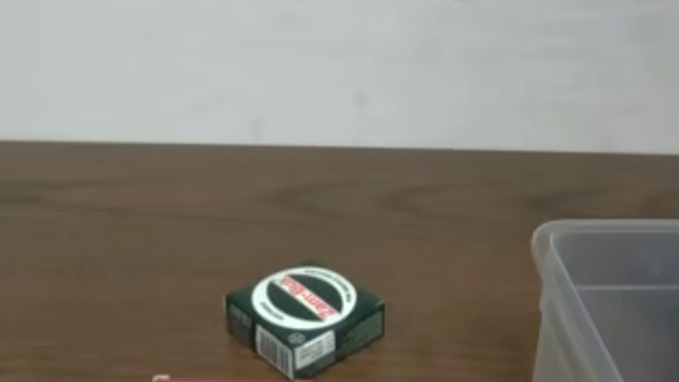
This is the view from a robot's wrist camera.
The container at pixel 677,297 would fall on which page of a book spread, right or left, if the image is printed as-is? Return JSON.

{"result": "right"}

To remove the part of the container at pixel 677,297 from the shot by discarding one half, right or left, which half goes? Return JSON.

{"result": "right"}

